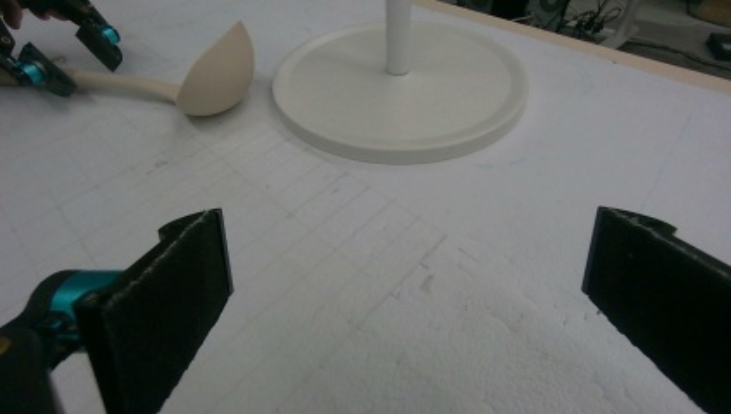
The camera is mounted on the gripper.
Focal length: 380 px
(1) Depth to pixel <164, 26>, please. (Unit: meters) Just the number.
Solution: 0.431
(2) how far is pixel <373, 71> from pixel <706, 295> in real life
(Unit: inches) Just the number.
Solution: 11.2
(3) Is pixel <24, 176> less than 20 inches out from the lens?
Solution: Yes
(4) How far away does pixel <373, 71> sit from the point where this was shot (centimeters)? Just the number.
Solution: 31.4
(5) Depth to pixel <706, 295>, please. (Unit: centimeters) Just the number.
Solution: 6.5
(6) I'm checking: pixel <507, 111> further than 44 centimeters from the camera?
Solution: No
